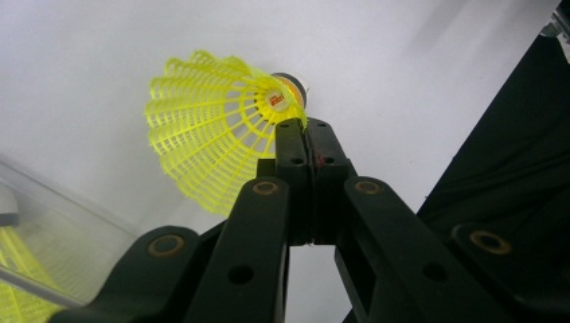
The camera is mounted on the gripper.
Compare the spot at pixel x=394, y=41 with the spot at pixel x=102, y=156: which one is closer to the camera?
That would be the spot at pixel x=102, y=156.
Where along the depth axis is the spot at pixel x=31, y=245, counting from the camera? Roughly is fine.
I'd estimate 6 inches.
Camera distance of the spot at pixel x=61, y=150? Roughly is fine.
Looks like 6 inches.
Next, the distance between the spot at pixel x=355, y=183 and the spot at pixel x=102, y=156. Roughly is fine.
Around 6 inches.
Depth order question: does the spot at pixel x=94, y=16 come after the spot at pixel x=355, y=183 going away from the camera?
Yes
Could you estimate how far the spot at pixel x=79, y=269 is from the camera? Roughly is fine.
The camera is 6 inches from the spot at pixel x=79, y=269.
